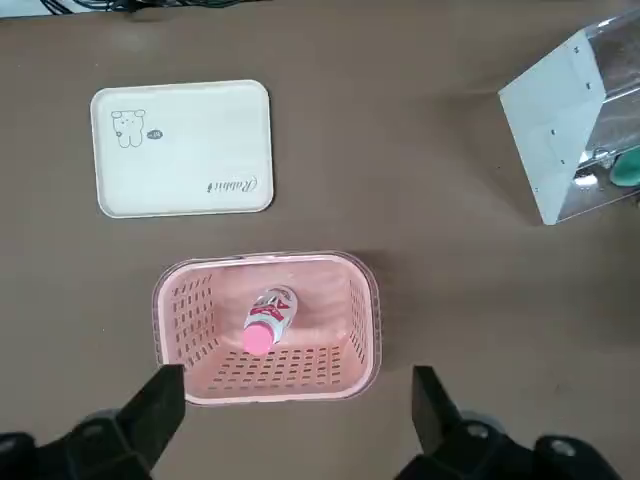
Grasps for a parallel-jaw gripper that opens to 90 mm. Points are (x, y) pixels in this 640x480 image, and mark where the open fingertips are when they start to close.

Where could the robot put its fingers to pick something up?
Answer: [[230, 334], [292, 317]]

